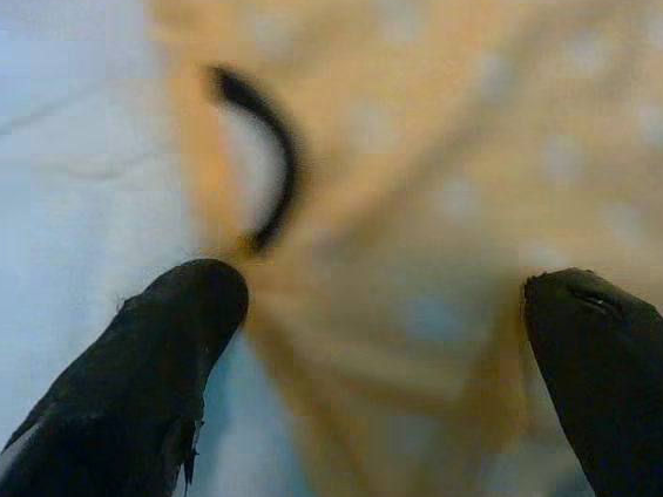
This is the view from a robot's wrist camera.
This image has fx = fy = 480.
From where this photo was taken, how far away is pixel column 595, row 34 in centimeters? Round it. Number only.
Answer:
12
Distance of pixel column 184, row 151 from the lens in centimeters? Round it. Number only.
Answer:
11
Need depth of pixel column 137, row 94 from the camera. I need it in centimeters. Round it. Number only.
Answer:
11
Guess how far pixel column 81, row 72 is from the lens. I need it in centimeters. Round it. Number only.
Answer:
11
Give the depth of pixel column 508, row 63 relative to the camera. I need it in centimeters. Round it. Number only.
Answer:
11
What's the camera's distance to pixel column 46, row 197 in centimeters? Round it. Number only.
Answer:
11
